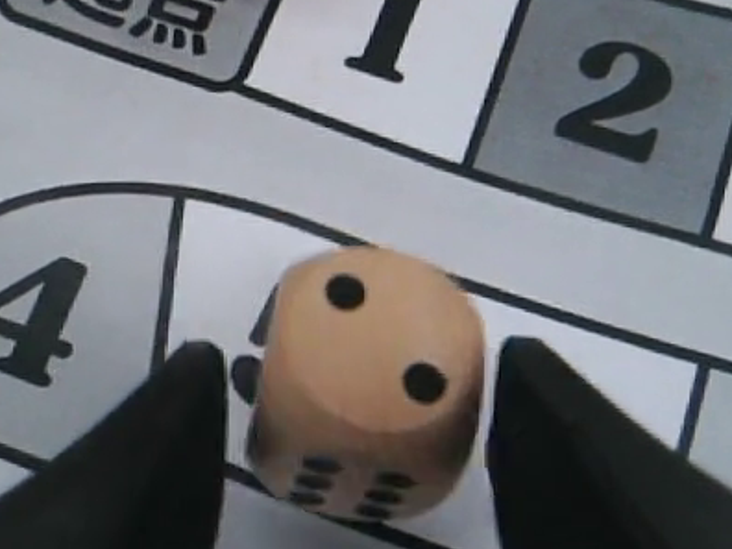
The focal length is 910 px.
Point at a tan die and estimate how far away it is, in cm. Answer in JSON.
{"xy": [366, 370], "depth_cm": 10.6}
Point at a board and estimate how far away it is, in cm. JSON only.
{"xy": [612, 102], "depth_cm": 17.7}
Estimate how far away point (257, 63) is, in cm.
18.0
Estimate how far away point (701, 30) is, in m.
0.180
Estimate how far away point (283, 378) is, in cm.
10.7
